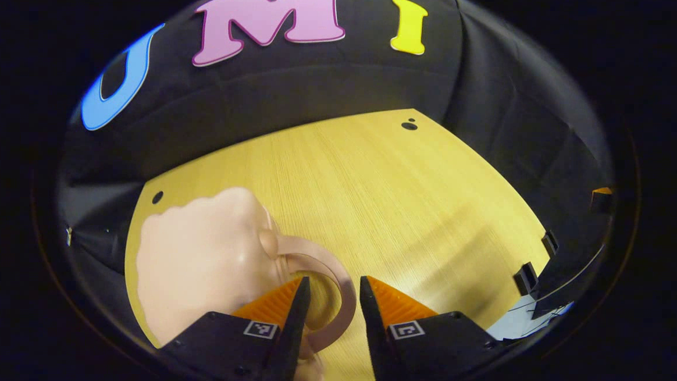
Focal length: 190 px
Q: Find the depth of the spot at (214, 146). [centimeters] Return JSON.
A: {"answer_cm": 47.8}
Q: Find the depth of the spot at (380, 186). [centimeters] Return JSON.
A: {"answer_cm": 38.8}
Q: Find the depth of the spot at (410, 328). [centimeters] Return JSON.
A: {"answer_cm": 6.0}
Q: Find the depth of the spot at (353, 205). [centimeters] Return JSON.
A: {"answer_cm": 35.7}
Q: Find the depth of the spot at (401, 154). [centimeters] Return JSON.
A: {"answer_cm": 46.2}
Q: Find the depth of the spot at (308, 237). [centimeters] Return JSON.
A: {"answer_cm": 31.2}
